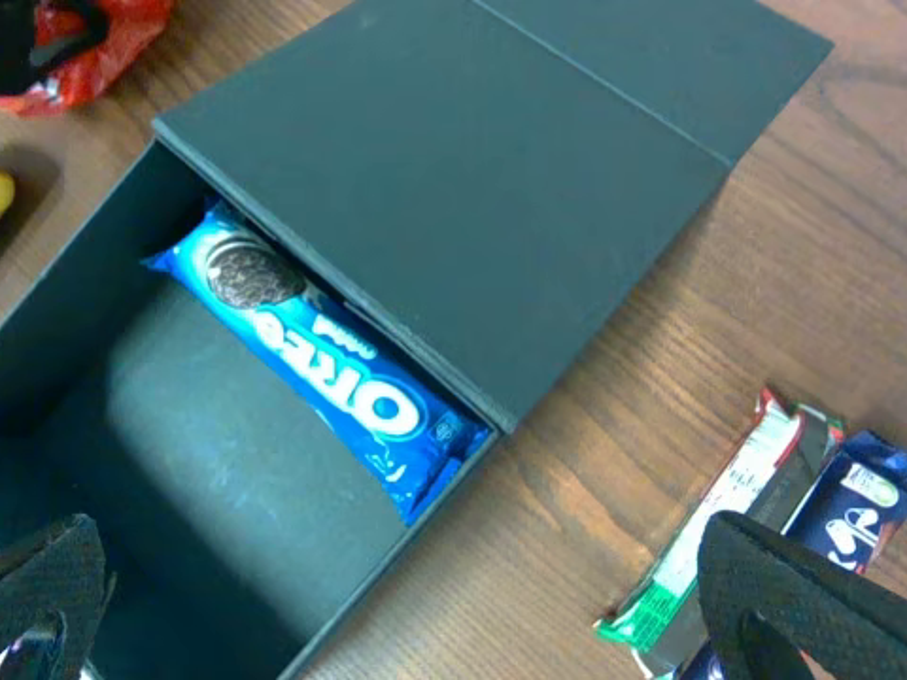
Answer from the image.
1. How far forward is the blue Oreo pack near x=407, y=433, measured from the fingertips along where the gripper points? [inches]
Around 6.1 in.
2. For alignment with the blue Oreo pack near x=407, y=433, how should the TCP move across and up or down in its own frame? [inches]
0.2 in right, 3.1 in down.
